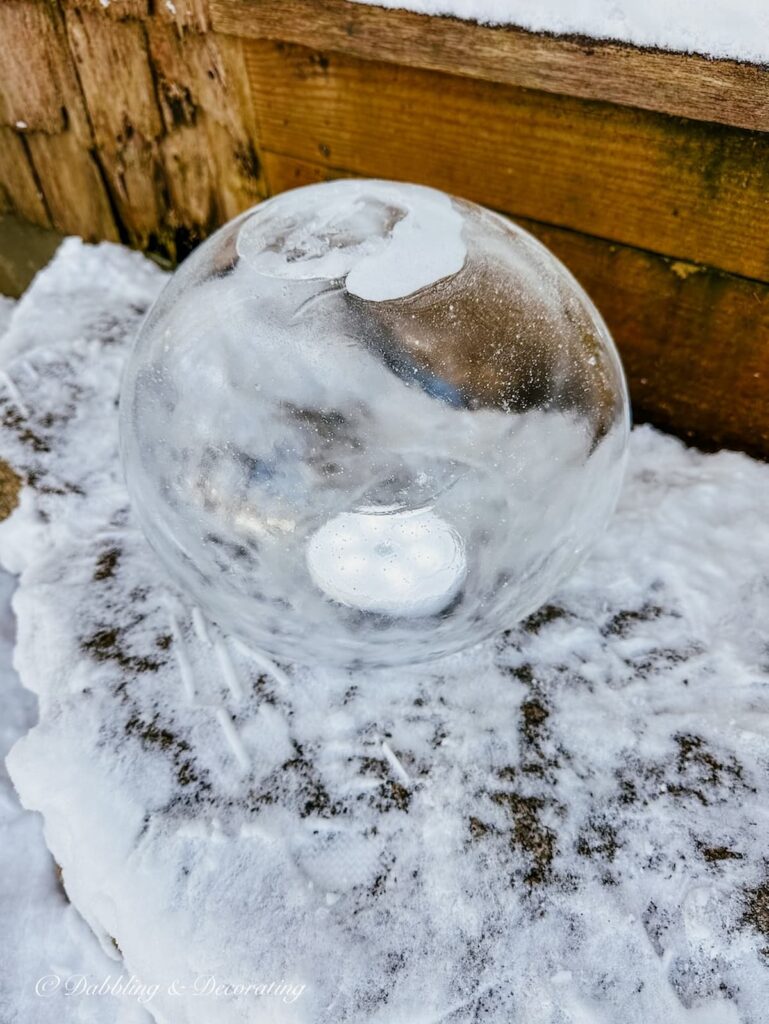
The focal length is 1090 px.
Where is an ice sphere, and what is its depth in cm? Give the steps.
Pixel: (374, 426)
Edge pixels: (124, 451), (624, 397)
Size in the image = √((624 − 124)² + (451 − 397)²) = 503 px
Real size ≈ 22.0 cm
Depth = focal length × real size / size in the image = 1090 × 22.0 / 503 = 47.7 cm
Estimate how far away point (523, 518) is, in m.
0.476
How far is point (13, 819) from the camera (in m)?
0.612
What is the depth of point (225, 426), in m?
0.464
